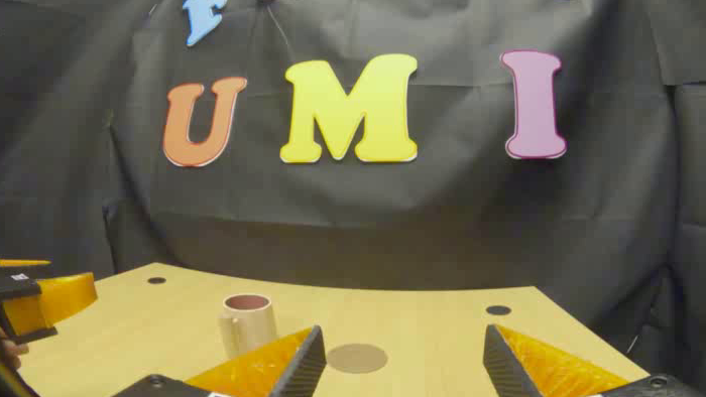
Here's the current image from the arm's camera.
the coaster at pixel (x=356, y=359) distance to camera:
45 centimeters
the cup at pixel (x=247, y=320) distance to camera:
43 centimeters
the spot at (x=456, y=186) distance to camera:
72 centimeters
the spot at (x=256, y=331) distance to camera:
44 centimeters
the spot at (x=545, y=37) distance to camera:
64 centimeters
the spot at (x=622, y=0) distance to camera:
53 centimeters
